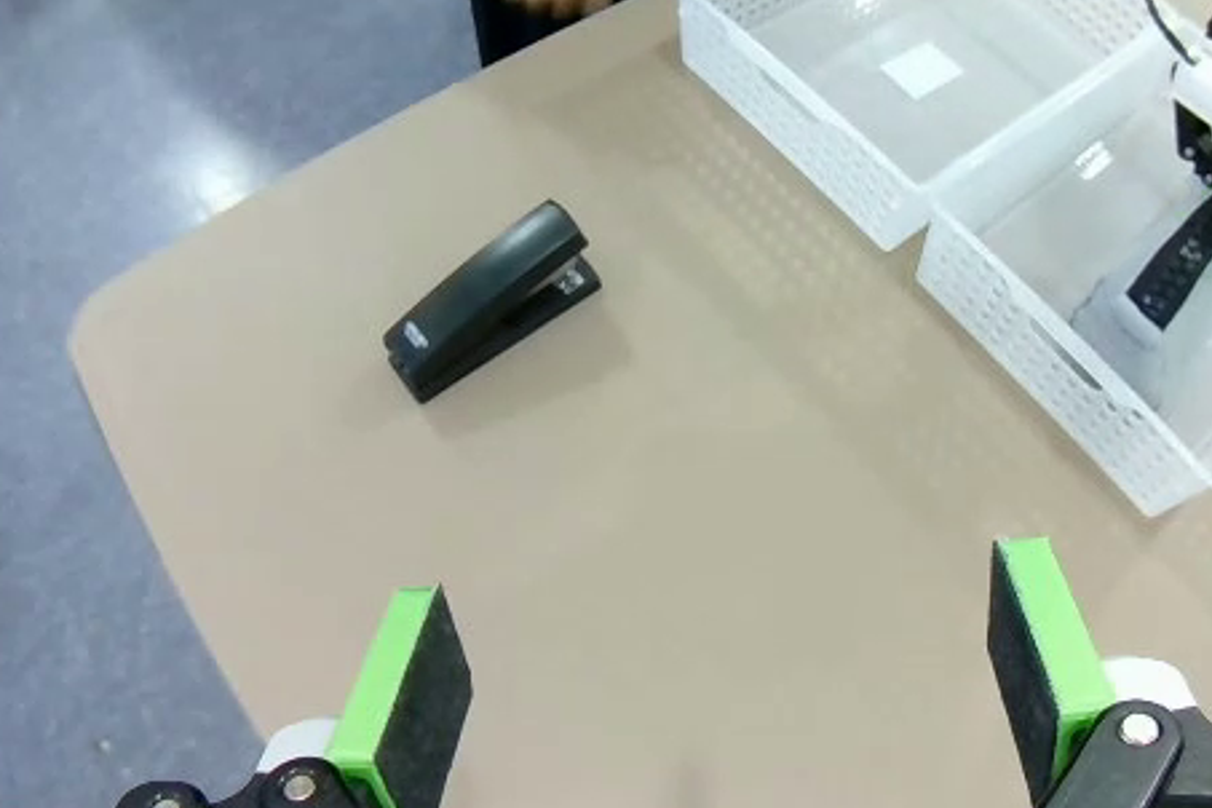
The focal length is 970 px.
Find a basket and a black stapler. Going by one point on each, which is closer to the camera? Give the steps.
Basket: pixel (886, 28), depth ≈ 65.6 cm
Black stapler: pixel (528, 276), depth ≈ 47.8 cm
Comparison: 47.8 < 65.6
Closer: black stapler
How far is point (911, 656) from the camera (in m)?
0.436
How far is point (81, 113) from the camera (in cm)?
178.7
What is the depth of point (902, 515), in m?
0.475
